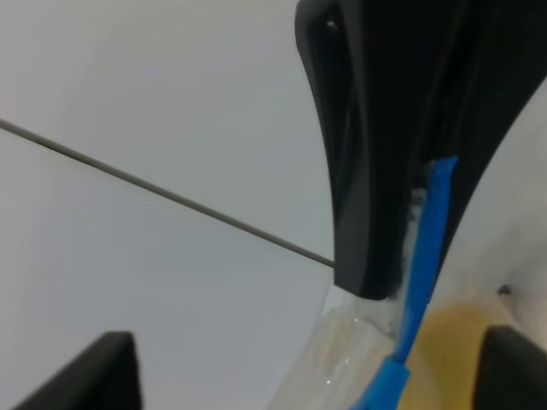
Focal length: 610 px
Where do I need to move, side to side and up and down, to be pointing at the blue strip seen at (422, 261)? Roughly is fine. Right by 1 inch and up by 0 inches
